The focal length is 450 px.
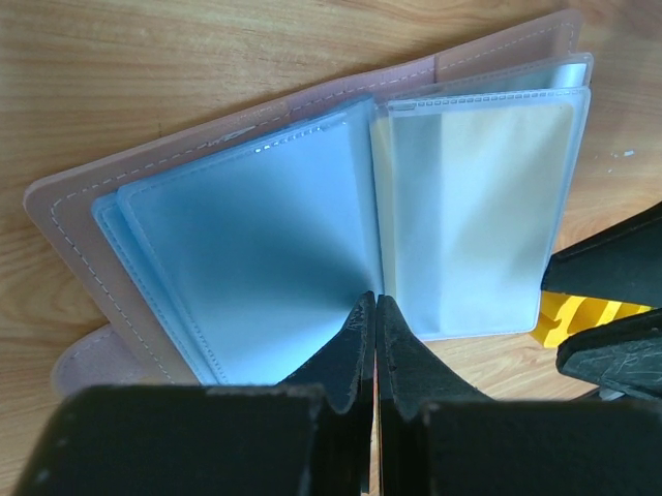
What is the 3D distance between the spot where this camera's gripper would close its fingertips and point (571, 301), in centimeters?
12.5

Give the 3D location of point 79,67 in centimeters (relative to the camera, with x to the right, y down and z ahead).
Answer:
(-4.8, -3.5, 9.1)

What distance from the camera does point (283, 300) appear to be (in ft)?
0.45

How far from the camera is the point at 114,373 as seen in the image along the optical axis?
0.416 feet

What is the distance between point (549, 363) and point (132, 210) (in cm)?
27.5

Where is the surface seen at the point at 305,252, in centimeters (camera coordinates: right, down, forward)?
(-0.7, 0.1, 13.0)

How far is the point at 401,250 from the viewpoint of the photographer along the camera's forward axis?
5.59 inches

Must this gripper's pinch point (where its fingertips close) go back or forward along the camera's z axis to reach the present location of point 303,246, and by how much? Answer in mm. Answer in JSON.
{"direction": "back", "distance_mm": 19}

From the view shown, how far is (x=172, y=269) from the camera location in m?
0.12

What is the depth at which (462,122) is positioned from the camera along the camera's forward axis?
11.6cm

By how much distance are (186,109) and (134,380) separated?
0.252 ft

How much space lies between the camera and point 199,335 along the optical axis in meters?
0.13

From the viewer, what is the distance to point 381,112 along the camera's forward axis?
0.12 meters

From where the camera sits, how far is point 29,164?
96 millimetres

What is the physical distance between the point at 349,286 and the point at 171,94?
0.244 ft

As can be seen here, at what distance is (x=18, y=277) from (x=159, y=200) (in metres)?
0.03

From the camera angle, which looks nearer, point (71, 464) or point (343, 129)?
point (71, 464)

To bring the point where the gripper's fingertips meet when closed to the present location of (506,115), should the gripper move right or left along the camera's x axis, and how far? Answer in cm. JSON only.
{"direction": "right", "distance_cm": 3.1}

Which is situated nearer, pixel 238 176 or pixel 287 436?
pixel 287 436

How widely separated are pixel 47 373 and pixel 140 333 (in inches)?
0.94

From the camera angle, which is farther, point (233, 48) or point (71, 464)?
point (233, 48)

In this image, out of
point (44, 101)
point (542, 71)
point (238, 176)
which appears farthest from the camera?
point (542, 71)

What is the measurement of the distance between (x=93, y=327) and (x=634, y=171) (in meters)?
0.24

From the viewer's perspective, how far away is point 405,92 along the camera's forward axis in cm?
12.4

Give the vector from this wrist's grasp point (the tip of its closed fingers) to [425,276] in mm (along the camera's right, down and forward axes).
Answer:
(17, -9, 0)

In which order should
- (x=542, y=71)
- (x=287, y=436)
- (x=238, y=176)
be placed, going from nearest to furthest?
(x=287, y=436) < (x=238, y=176) < (x=542, y=71)

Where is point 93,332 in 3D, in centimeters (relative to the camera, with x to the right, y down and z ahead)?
(-6.0, 2.1, 12.0)
